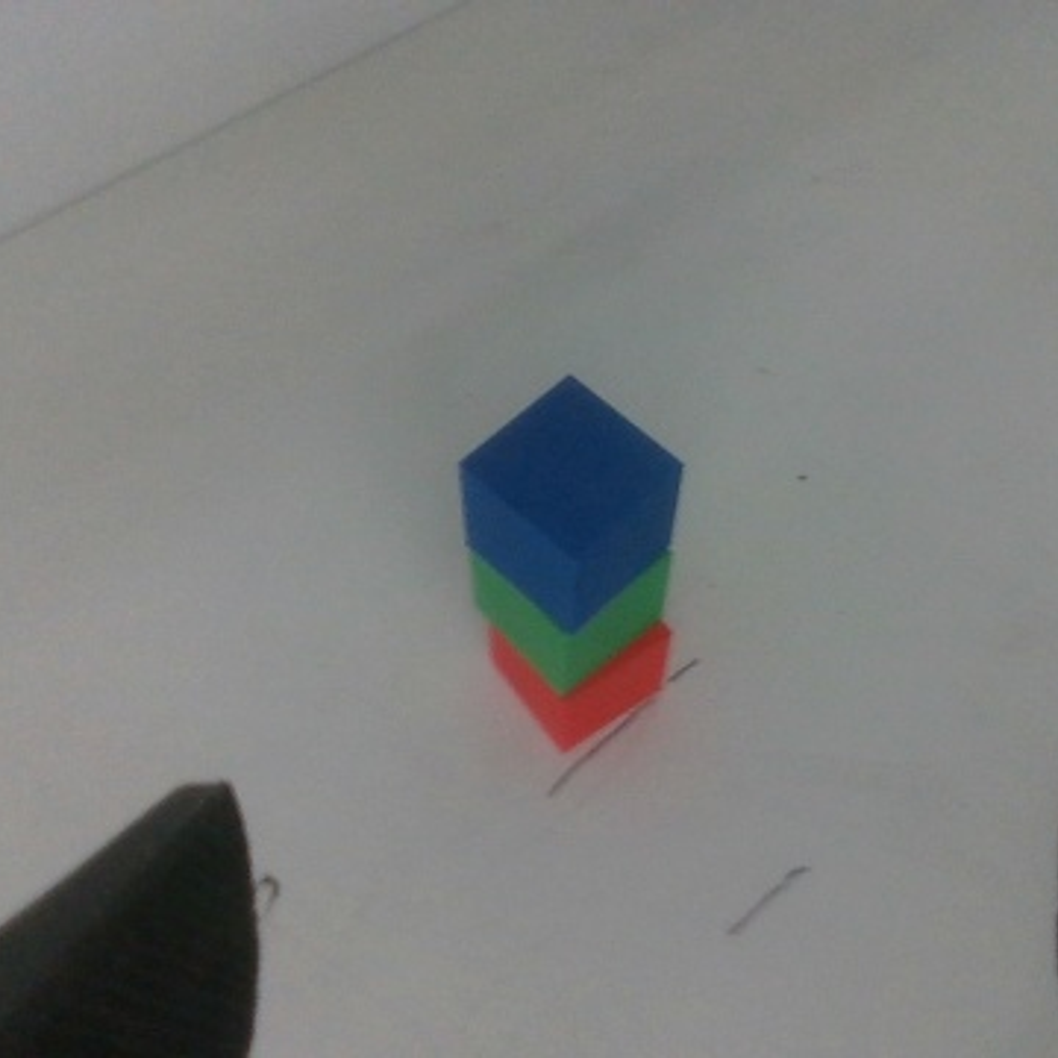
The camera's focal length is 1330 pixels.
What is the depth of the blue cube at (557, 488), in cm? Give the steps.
Real size ≈ 6.2 cm
Edge pixels: (501, 432), (640, 571)
Apparent size = √((640 - 501)² + (571 - 432)²) = 197 px
Distance = focal length · real size / apparent size = 1330 · 6.2 / 197 = 41.9 cm
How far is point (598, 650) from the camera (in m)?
0.451
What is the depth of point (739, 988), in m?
0.474
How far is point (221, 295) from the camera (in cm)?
63.8
